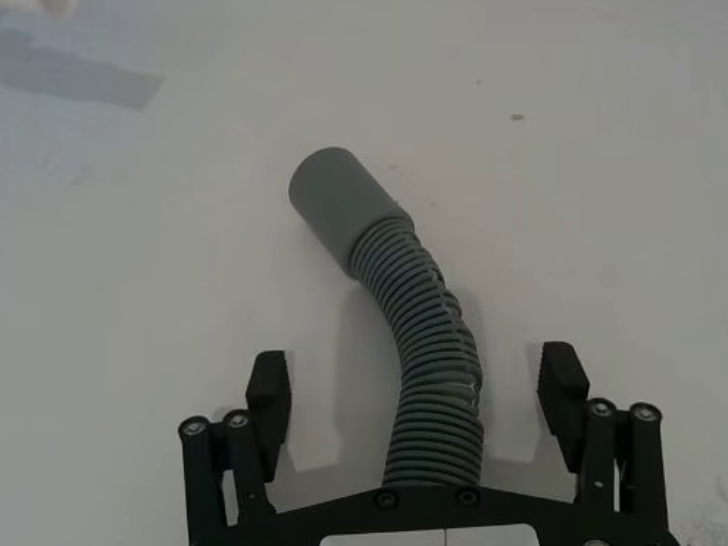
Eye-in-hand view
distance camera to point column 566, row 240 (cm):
20.8
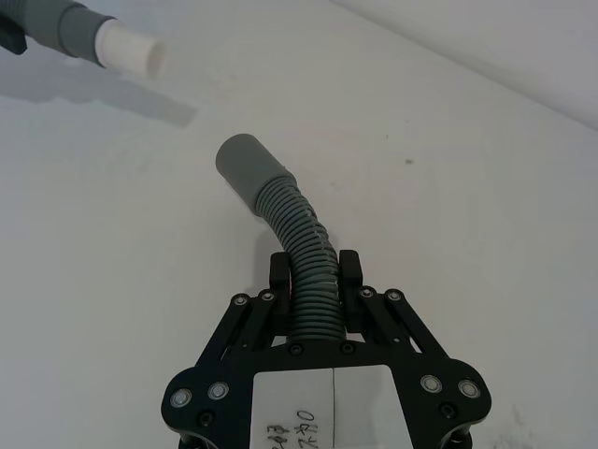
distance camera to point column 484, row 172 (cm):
25.4
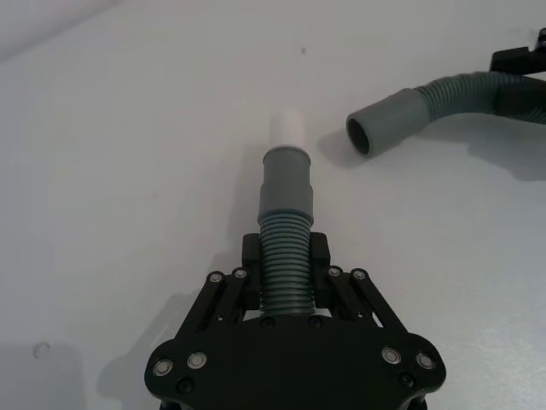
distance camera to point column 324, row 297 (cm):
13.9
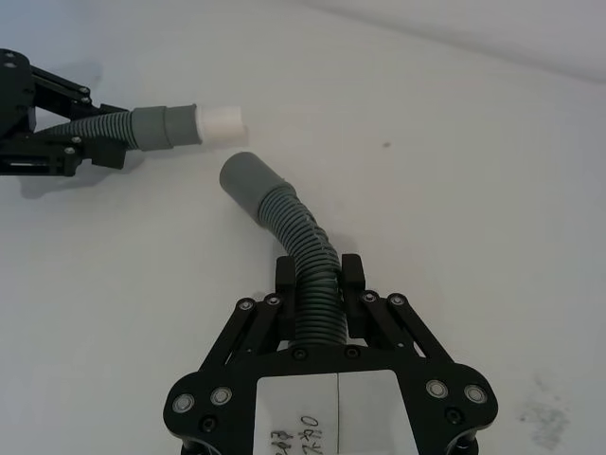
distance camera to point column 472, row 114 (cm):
25.1
